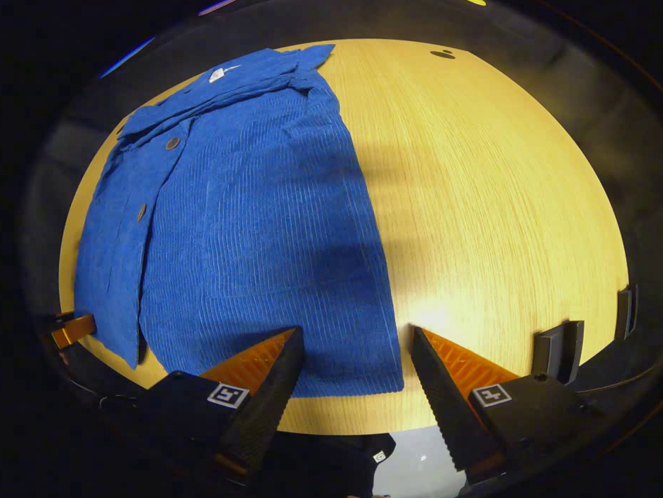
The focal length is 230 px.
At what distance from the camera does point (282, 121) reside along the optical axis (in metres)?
0.189

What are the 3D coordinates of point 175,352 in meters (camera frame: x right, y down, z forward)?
(-0.135, 0.096, 0.138)

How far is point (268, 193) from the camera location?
0.537 ft

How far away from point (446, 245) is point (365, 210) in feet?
0.207

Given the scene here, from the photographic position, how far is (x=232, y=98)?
0.213 metres

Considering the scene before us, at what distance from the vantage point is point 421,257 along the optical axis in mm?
144

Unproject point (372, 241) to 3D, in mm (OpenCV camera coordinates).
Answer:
(27, -6, 146)

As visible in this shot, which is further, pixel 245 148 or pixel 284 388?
pixel 245 148

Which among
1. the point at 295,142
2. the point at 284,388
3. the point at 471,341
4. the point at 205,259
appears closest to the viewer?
the point at 284,388

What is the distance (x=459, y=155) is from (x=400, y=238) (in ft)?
0.371

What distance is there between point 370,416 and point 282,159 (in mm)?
234

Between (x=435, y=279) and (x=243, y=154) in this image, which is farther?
(x=243, y=154)

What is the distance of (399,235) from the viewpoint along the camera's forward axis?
0.150 m

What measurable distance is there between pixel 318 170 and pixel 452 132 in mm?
144

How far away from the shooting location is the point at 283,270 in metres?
0.146

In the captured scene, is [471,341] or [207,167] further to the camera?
[207,167]

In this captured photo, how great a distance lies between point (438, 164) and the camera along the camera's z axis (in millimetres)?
164

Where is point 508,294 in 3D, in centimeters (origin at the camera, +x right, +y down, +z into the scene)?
(12.9, 3.7, 12.7)

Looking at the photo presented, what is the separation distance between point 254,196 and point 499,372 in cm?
20.4

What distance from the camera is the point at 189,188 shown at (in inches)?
7.07

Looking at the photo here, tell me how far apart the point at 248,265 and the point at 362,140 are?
15.1 cm

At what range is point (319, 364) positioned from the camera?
0.425 feet

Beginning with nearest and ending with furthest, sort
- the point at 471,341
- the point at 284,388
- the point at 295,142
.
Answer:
the point at 284,388, the point at 471,341, the point at 295,142
